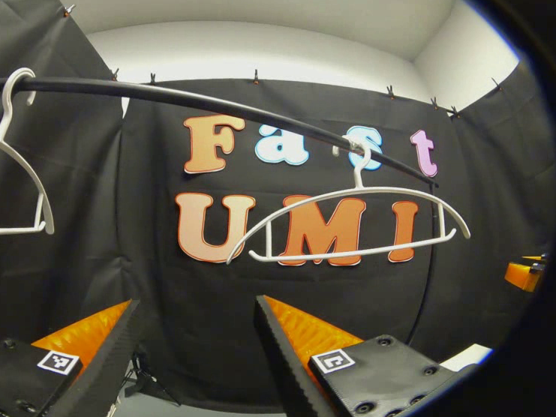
Query: At what distance from the camera does the point at (290, 310) appear?
Result: Roughly 5.4 inches
Query: Depth of the point at (191, 110) from the viewer?
Result: Roughly 41.5 inches
Query: How much distance separates the camera from the rail at pixel (199, 100)?
Result: Roughly 8.2 inches
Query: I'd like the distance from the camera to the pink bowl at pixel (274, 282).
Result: There isn't a pink bowl in this view.
